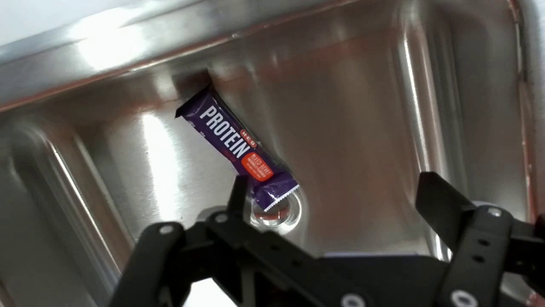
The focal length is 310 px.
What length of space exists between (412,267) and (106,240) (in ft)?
1.11

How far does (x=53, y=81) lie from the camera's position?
0.20 metres

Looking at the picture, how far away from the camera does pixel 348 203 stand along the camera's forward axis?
0.35m

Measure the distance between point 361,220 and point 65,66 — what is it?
312 millimetres

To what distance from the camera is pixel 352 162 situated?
33.7 cm

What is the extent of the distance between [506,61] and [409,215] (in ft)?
0.64

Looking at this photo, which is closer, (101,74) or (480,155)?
(101,74)

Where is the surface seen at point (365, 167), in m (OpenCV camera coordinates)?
(0.098, 0.019, 0.339)

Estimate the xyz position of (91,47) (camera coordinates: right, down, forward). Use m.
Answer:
(-0.114, -0.063, 0.193)

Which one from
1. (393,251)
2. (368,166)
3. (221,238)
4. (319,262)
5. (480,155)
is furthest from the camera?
(393,251)

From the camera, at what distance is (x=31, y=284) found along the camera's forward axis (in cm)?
27.5

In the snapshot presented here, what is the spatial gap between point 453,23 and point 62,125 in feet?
1.18

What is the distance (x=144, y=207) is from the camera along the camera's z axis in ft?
1.14

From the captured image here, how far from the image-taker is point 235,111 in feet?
1.05

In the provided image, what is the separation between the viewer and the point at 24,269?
0.27 meters

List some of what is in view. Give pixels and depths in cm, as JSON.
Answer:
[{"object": "sink", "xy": [340, 128], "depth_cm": 32.6}, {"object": "drain", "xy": [277, 218], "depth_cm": 35.7}]

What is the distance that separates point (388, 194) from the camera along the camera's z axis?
0.35m

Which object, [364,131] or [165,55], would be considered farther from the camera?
[364,131]
